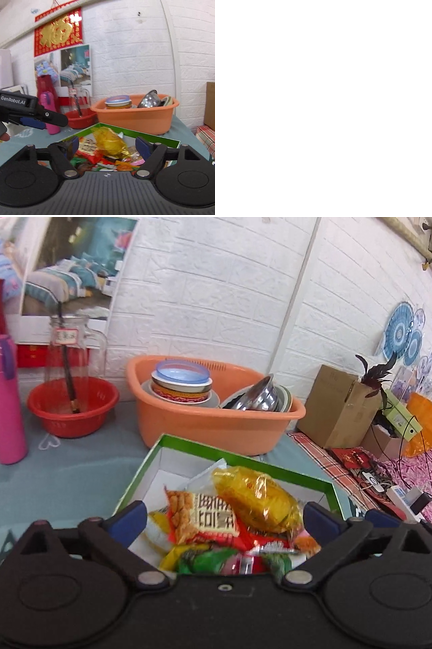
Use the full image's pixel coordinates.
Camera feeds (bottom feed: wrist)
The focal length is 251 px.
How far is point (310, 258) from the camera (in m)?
0.497
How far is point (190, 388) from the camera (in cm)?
40.5
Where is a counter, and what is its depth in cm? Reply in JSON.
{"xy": [61, 481], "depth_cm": 30.5}
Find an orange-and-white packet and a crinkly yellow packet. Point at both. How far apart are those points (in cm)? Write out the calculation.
Orange-and-white packet: at (205, 514), depth: about 24.9 cm
Crinkly yellow packet: at (256, 498), depth: about 25.1 cm
Offset across the image: about 5.4 cm
Depth offset = 25.1 - 24.9 = 0.2 cm
Straight-line distance = sqrt(offset across the image^2 + depth offset^2) = sqrt(5.4^2 + 0.2^2) = 5.4 cm
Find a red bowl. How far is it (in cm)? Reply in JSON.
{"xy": [74, 425], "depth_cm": 36.2}
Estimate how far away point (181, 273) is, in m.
0.428
